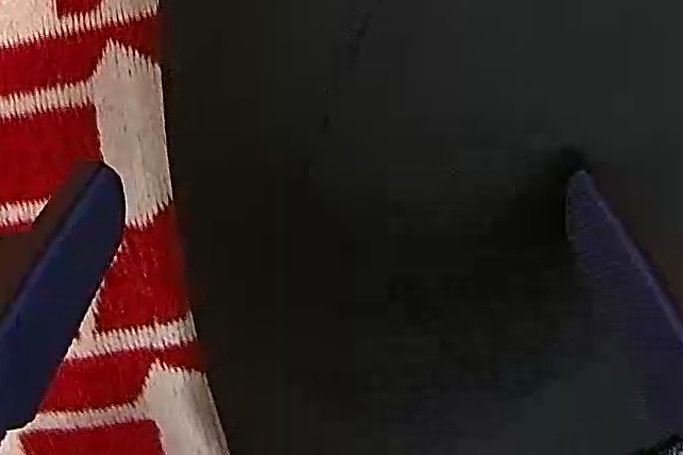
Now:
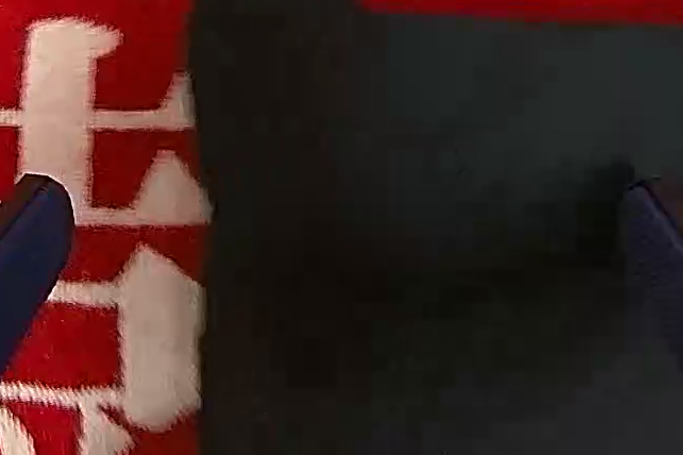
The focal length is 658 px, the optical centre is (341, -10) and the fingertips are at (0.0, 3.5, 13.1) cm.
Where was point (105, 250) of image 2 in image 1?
[77, 53]
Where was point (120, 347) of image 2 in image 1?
[97, 141]
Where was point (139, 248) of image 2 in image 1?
[108, 44]
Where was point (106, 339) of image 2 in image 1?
[84, 138]
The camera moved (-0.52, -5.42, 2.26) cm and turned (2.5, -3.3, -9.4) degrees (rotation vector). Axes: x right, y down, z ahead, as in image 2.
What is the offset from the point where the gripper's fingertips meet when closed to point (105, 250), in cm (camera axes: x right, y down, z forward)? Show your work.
In image 1: (77, 53)
Lens distortion: too large to triangulate
Depth ≈ 15.5 cm
Right of the camera ≈ -6.2 cm
Down from the camera ≈ 6.8 cm
Offset = (right, down, depth) − fingertips = (-6.2, 6.8, 15.5) − (0.0, 3.5, 13.1) = (-6.2, 3.3, 2.4) cm
Between the fingers? no
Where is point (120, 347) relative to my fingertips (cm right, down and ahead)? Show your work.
In image 1: (97, 141)
Lens distortion: too large to triangulate
Depth ≈ 14.6 cm
Right of the camera ≈ -5.7 cm
Down from the camera ≈ 9.3 cm
Offset = (right, down, depth) − fingertips = (-5.7, 9.3, 14.6) − (0.0, 3.5, 13.1) = (-5.7, 5.8, 1.5) cm
Between the fingers? no
